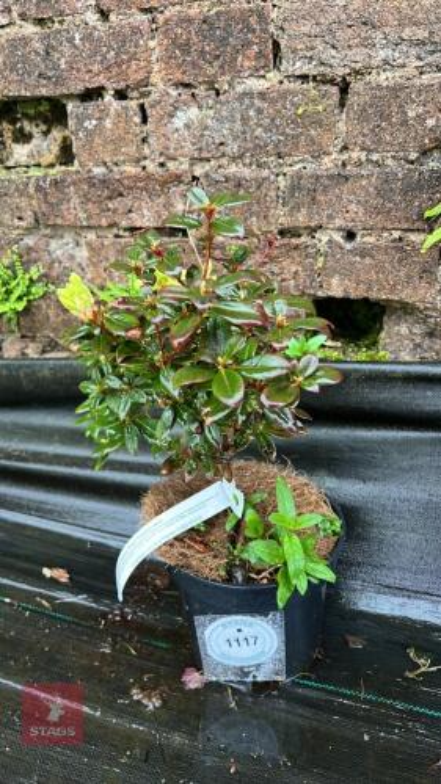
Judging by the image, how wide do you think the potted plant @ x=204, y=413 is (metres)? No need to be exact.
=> Approximately 0.24 metres.
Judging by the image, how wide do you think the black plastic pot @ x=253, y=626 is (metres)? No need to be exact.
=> Approximately 0.19 metres.
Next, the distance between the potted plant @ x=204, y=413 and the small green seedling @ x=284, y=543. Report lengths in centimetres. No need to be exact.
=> Approximately 16 centimetres.
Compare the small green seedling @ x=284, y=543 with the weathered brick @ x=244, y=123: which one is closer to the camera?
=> The small green seedling.
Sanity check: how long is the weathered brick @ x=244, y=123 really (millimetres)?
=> Approximately 216 millimetres.
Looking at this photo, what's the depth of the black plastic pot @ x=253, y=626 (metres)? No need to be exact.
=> Approximately 1.07 metres.
